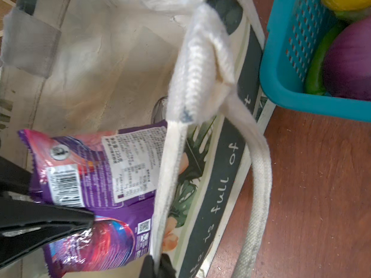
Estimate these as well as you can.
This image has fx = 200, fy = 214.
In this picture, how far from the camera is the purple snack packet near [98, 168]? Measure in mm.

I'd estimate 128 mm.

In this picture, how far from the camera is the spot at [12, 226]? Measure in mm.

I'd estimate 106 mm.

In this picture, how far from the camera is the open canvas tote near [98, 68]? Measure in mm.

I'd estimate 193 mm.

